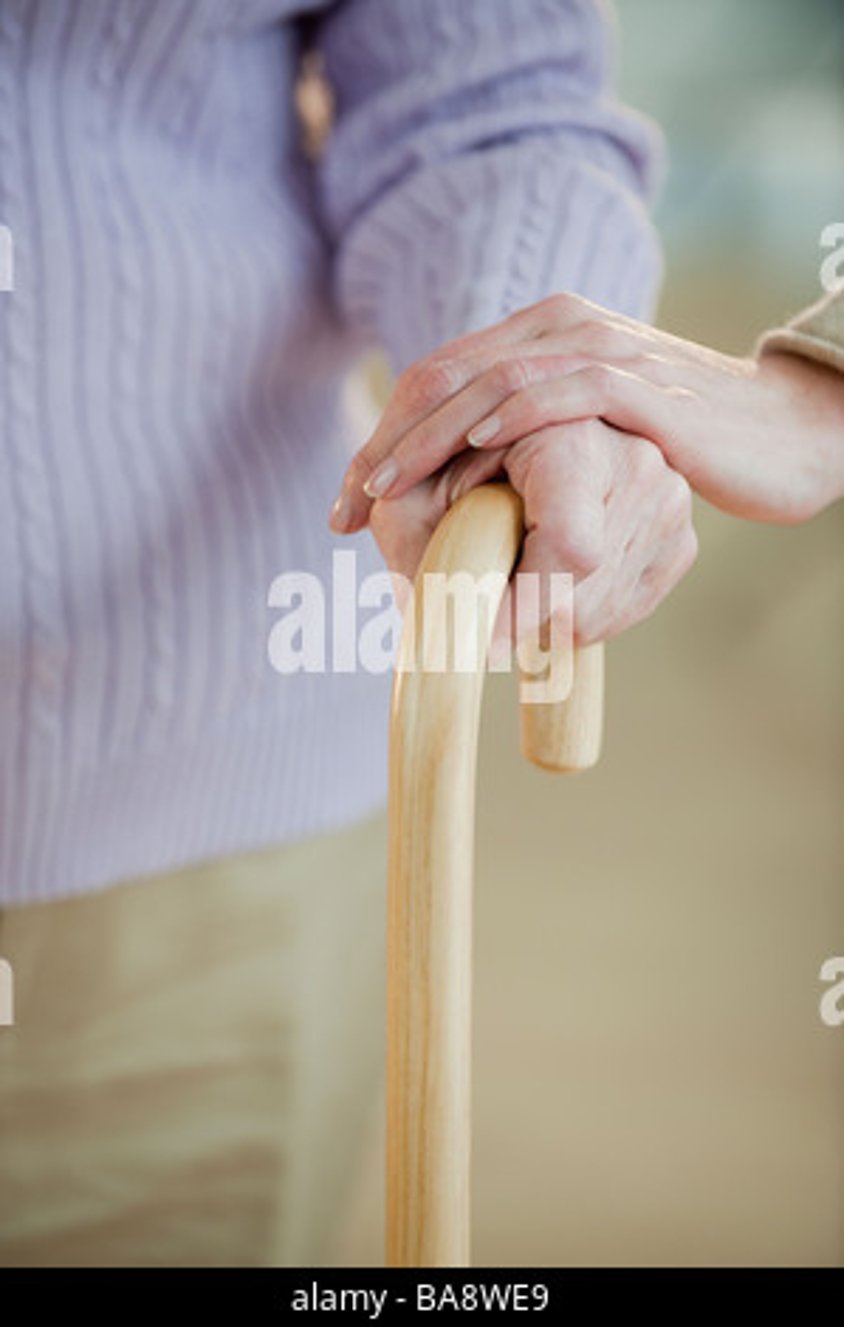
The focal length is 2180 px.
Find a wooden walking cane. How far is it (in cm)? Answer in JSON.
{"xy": [450, 879], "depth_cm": 66.8}
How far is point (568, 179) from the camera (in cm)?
95.7
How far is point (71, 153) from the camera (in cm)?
99.1
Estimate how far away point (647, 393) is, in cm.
76.6
